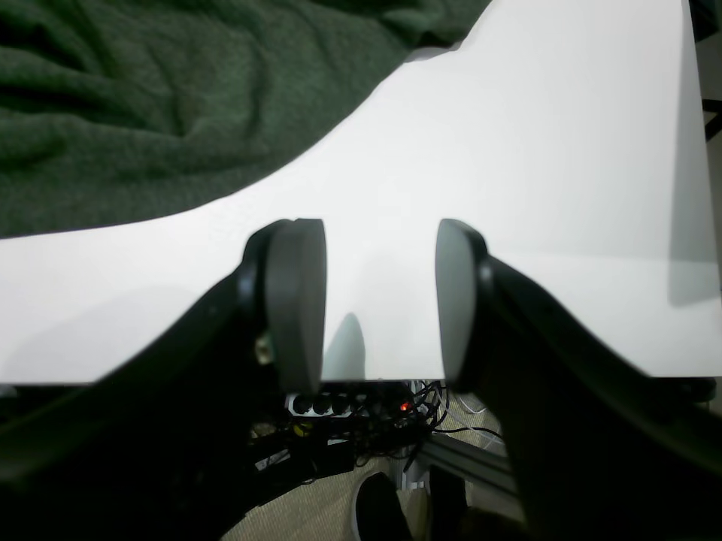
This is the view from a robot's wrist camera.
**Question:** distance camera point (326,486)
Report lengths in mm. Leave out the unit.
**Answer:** 883

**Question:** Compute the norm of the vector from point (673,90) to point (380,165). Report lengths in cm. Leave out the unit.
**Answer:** 28.8

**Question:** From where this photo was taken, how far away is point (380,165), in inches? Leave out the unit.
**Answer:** 7.4

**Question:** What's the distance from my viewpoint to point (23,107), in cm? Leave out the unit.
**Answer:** 13.0

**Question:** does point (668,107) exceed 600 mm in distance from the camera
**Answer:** No.

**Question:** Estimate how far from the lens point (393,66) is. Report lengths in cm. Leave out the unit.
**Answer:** 19.6

